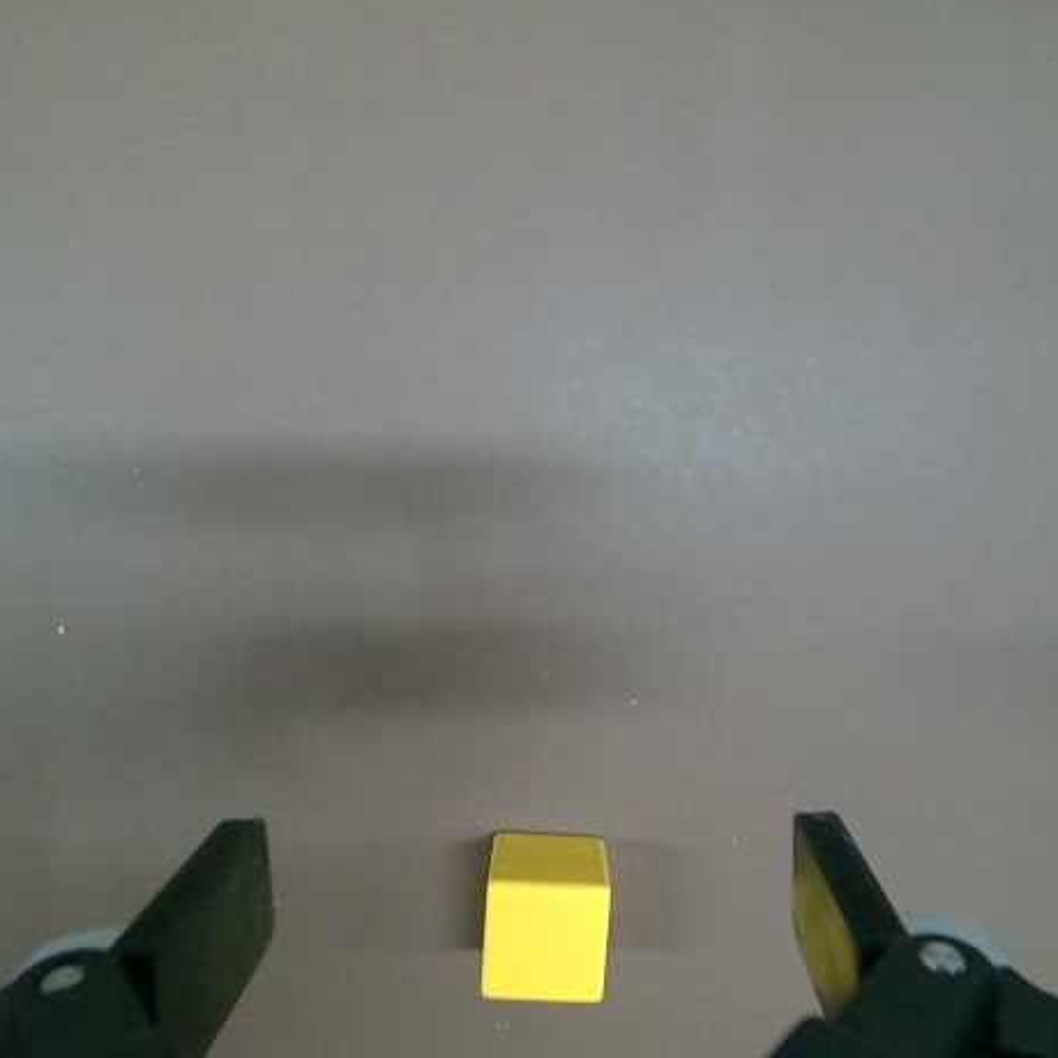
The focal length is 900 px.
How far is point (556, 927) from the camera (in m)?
0.362
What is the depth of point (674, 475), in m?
0.395
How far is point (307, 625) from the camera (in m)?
0.394
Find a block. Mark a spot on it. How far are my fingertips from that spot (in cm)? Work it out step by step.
Where the fingertips would meet: pixel (532, 833), depth ≈ 16.4 cm
Block: pixel (547, 925), depth ≈ 36.2 cm
Forward = object depth − fingertip depth = 36.2 − 16.4 = 19.8 cm
Right of the fingertips ≈ -0.7 cm
Down from the fingertips ≈ 11.0 cm
Distance = √(forward² + right² + down²) = √(19.8² + (-0.7)² + 11.0²) = 22.7 cm
